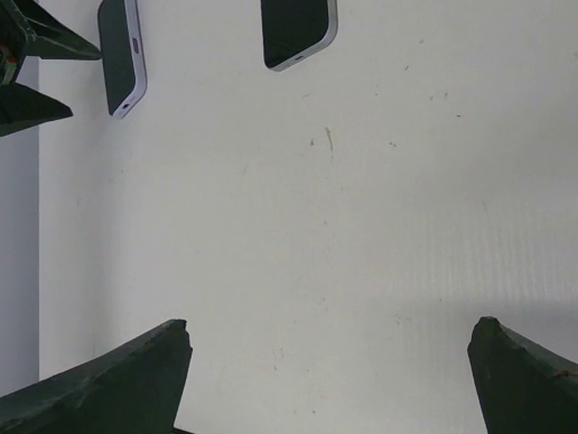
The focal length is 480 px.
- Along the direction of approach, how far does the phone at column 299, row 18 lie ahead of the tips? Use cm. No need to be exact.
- ~28cm
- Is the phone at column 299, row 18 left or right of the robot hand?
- left
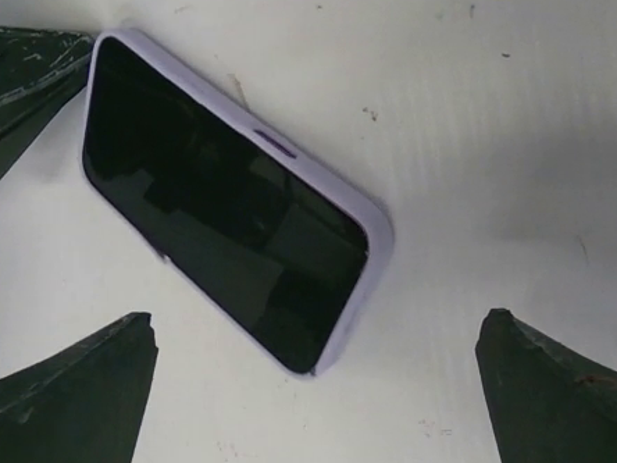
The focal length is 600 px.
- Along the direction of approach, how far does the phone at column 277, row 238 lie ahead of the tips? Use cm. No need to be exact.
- ~6cm
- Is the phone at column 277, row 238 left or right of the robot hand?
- left
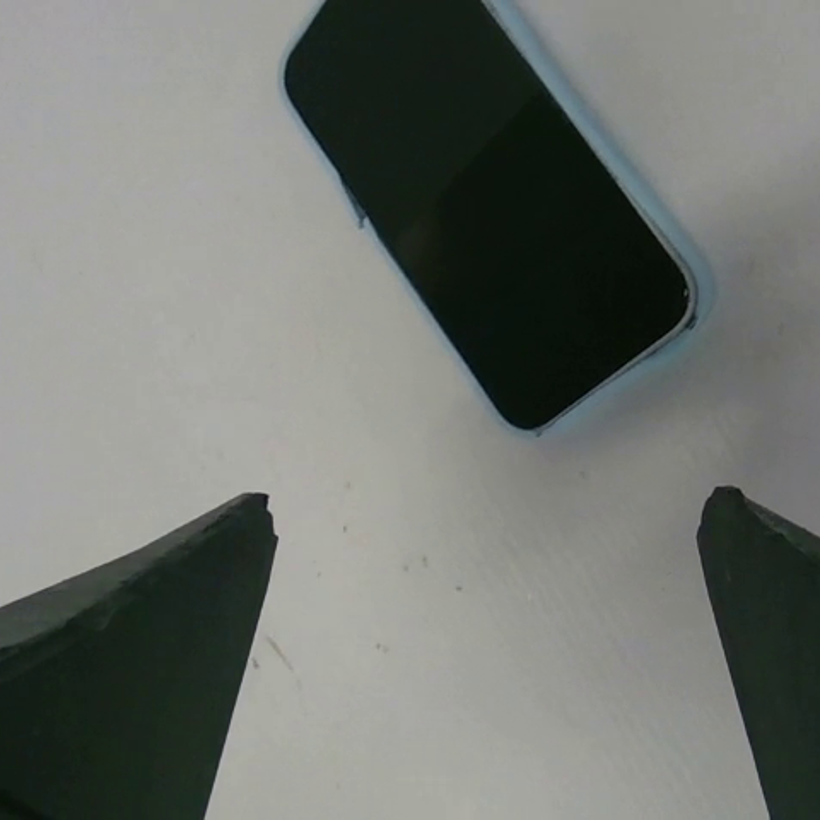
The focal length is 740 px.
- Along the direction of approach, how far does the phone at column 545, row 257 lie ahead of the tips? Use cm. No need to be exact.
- ~9cm
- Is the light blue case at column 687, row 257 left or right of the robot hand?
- right
